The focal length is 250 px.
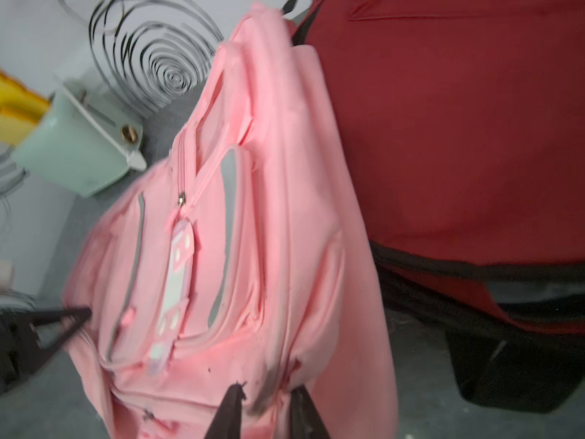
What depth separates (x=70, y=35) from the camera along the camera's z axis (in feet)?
1.600

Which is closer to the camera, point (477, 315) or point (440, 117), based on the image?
point (477, 315)

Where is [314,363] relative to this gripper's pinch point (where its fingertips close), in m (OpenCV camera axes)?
(0.017, 0.000, 0.001)

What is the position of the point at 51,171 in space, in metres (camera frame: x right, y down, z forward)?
(-0.490, -0.092, 0.453)

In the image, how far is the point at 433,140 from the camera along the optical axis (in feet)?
0.567

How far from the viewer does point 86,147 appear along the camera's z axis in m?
0.428

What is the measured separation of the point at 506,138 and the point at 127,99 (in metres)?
0.772

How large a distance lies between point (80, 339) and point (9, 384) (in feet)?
0.214

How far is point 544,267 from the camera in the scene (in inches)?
4.35

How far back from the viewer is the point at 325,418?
10.5 centimetres

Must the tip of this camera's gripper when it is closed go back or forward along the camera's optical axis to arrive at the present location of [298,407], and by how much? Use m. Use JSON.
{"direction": "back", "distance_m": 0.023}

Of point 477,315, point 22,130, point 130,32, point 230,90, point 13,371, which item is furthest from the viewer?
point 130,32

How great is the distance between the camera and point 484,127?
0.163 m

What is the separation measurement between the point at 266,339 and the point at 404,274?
0.293 feet

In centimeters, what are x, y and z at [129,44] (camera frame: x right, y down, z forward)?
(-36.3, -36.3, 51.6)

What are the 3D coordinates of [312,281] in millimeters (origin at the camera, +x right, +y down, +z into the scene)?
(8, 25, 104)

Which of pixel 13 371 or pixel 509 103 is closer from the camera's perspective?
pixel 509 103

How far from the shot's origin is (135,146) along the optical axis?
469mm

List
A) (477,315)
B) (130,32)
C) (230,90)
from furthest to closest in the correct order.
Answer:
(130,32), (230,90), (477,315)

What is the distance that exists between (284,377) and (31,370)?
312mm

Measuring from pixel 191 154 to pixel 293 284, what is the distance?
6.99 inches

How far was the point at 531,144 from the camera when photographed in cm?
14.8

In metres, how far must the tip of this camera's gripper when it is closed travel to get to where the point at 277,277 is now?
0.031

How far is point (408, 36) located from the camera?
0.723 ft

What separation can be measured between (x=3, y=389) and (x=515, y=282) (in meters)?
0.411

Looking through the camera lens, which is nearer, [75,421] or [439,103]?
[439,103]

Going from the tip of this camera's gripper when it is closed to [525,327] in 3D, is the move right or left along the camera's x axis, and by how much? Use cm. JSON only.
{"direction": "right", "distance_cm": 10.2}
